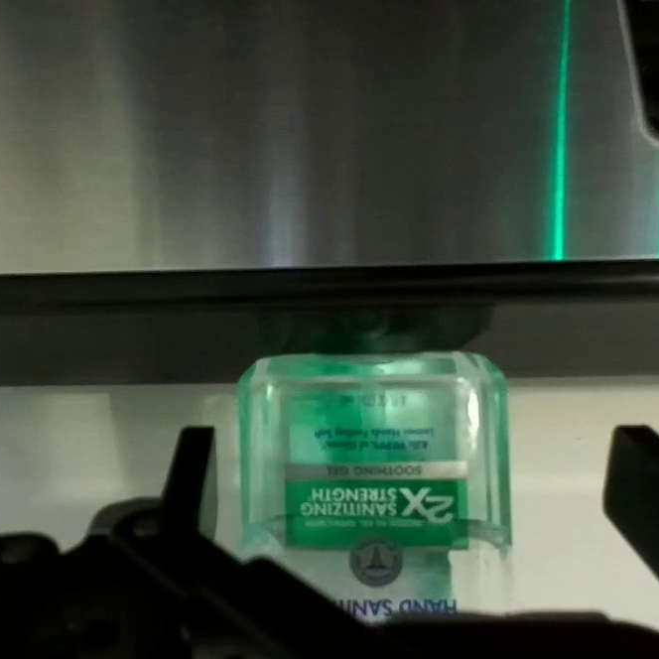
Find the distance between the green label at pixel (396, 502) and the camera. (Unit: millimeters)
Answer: 181
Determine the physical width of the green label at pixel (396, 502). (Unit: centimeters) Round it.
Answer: 2
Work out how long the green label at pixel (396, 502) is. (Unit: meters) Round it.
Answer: 0.04
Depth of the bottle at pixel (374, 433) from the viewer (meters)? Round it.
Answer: 0.19
